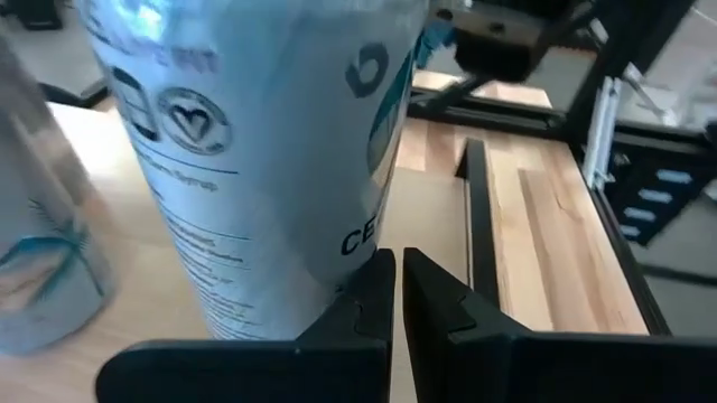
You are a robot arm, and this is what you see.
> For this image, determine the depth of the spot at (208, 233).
The spot at (208, 233) sits about 7.9cm away.
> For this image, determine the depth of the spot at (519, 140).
The spot at (519, 140) sits about 57.2cm away.
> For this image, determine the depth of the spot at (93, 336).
The spot at (93, 336) sits about 15.9cm away.
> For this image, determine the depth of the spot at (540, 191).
The spot at (540, 191) sits about 48.6cm away.
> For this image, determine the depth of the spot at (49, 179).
The spot at (49, 179) sits about 13.8cm away.
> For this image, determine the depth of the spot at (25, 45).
The spot at (25, 45) sits about 252.2cm away.
